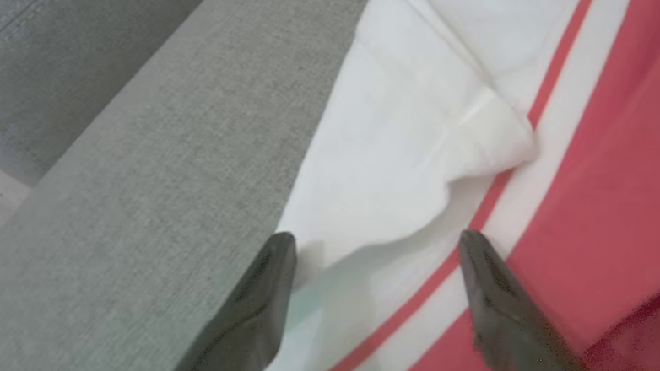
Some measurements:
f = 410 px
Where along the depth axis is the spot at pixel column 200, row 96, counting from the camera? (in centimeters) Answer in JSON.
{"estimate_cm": 16.8}

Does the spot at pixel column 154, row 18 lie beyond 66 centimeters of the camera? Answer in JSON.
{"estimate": false}

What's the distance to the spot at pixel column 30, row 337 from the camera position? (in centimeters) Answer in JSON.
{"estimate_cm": 15.0}

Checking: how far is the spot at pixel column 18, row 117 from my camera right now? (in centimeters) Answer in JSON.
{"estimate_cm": 31.3}

